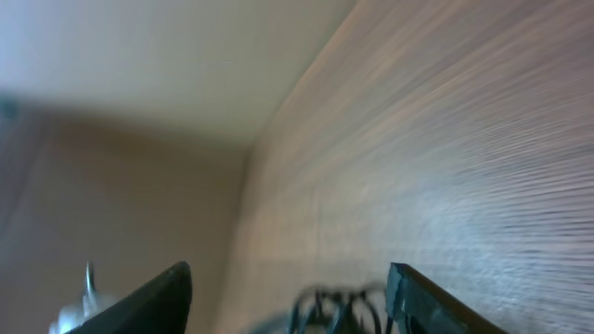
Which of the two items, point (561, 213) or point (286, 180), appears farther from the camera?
point (286, 180)

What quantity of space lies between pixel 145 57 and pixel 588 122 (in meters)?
0.72

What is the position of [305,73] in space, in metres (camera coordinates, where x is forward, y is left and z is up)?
(0.619, -0.024, 0.191)

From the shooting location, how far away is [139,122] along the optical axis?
0.95m

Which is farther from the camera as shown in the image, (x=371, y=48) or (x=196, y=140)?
(x=196, y=140)

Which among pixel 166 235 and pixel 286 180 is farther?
pixel 166 235

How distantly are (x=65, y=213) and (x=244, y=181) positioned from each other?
0.52 metres

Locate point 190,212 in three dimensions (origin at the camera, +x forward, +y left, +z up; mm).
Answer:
(952, 327, -147)

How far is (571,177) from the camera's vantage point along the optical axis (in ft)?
0.47

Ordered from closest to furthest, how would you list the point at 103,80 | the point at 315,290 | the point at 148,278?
the point at 315,290, the point at 103,80, the point at 148,278

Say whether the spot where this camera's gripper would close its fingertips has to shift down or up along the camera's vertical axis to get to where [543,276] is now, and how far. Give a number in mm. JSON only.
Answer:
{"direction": "down", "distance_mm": 19}

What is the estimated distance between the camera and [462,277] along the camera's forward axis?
0.18 m

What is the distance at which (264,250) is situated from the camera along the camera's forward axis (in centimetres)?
59.3

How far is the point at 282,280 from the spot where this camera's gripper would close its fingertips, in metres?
0.40

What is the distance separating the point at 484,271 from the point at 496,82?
121 millimetres

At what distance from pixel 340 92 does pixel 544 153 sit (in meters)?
0.30

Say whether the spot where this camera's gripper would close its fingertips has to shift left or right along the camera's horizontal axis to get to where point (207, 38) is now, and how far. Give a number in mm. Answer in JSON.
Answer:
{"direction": "left", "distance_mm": 168}

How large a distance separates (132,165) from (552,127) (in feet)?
3.32

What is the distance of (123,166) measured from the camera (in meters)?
0.93

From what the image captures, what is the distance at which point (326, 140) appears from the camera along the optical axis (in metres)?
0.44

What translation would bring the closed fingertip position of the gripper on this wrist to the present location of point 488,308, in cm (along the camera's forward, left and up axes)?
(7.1, -10.9, -4.4)

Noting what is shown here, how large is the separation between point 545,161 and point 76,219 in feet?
3.42

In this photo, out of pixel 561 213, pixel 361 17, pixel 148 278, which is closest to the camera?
pixel 561 213

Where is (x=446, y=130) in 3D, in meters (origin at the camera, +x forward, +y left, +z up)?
(0.226, -0.115, 0.027)

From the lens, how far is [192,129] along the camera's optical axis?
37.34 inches

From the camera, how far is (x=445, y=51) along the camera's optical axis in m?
0.25

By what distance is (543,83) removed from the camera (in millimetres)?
167
